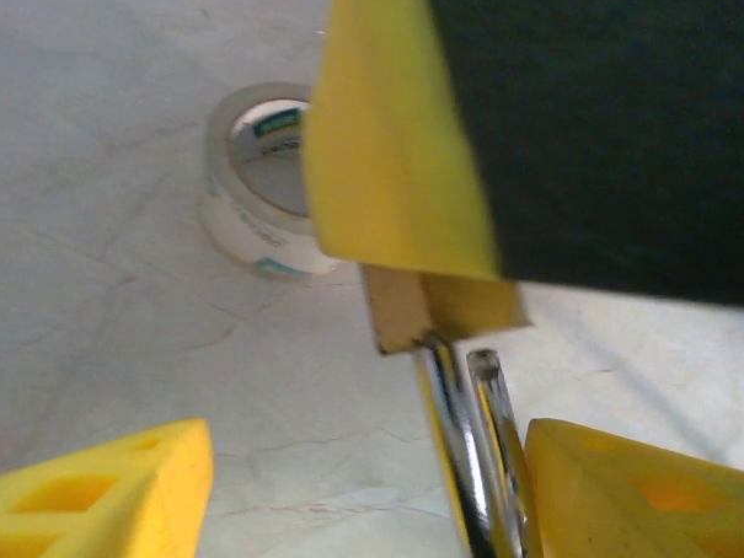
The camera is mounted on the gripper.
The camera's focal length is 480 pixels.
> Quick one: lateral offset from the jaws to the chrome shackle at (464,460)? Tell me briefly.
Approximately 1.6 cm to the right.
